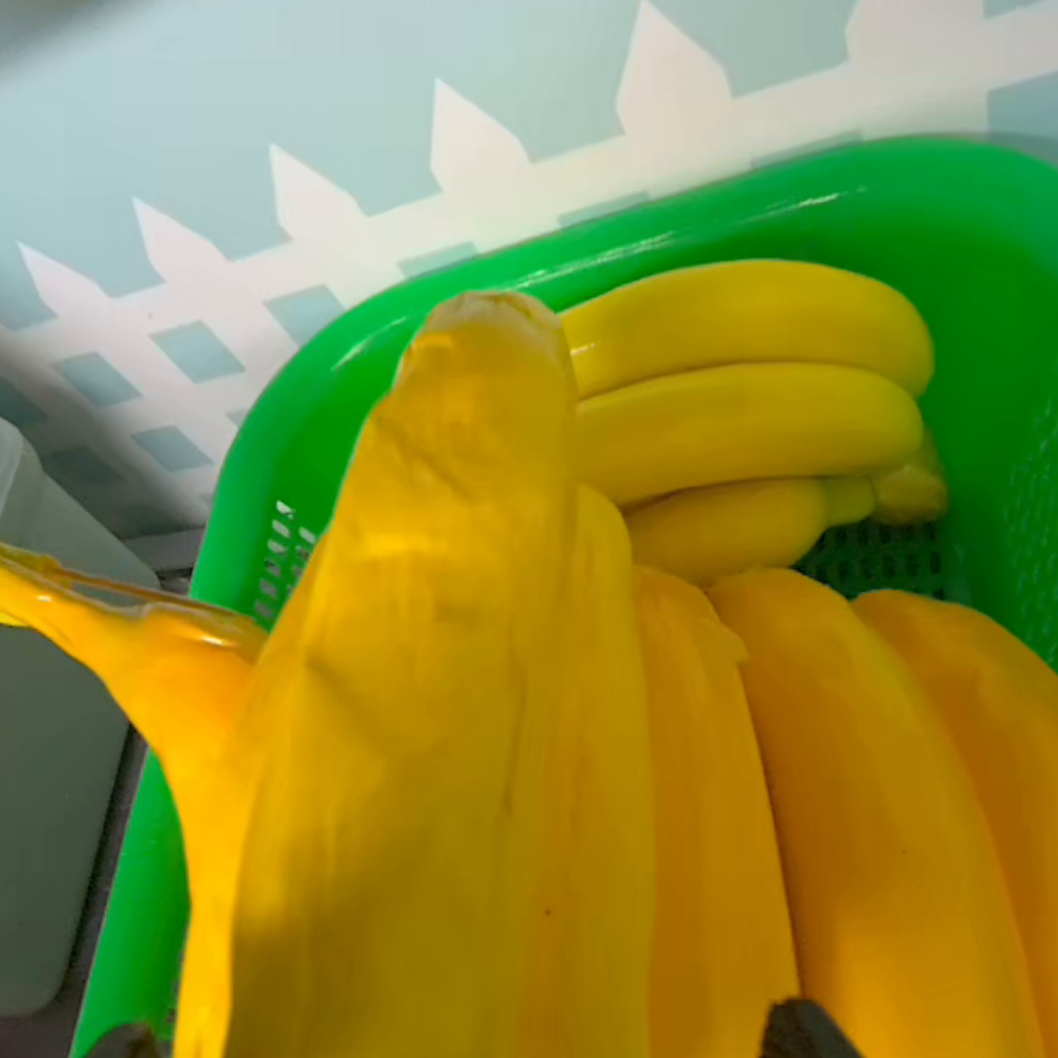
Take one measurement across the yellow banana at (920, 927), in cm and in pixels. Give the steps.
Real span ~ 3.7 cm
Opposite edges: (798, 957), (1009, 907)
Span in the image = sqrt((1009 - 798)**2 + (957 - 907)**2) = 217 px
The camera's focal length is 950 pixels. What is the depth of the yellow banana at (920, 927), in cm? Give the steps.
Distance from the camera = focal length * real span / span in the image = 950 * 3.7 / 217 = 16.2 cm
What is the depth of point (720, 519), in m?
0.24
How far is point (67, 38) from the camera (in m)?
0.29
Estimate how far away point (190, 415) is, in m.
0.43
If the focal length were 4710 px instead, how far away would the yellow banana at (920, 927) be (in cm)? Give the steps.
Distance from the camera = focal length * real span / span in the image = 4710 * 3.7 / 217 = 80.3 cm
